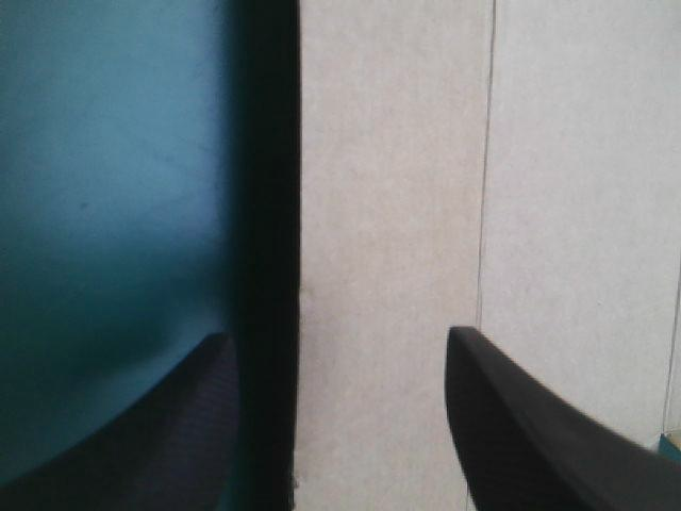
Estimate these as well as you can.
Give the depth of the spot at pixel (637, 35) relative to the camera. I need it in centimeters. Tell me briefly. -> From where the picture was taken, the spot at pixel (637, 35) is about 24.9 centimeters away.
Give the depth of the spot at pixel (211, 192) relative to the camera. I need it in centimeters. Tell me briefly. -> From where the picture was taken, the spot at pixel (211, 192) is about 14.3 centimeters away.
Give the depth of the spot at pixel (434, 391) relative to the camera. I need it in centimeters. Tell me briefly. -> From where the picture was taken, the spot at pixel (434, 391) is about 20.2 centimeters away.
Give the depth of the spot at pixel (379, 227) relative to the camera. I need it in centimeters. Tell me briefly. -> From where the picture was taken, the spot at pixel (379, 227) is about 17.5 centimeters away.
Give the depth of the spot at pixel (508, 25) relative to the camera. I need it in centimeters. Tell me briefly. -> From where the picture was taken, the spot at pixel (508, 25) is about 19.8 centimeters away.
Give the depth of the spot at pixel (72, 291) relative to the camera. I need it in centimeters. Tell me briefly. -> From where the picture was taken, the spot at pixel (72, 291) is about 12.7 centimeters away.
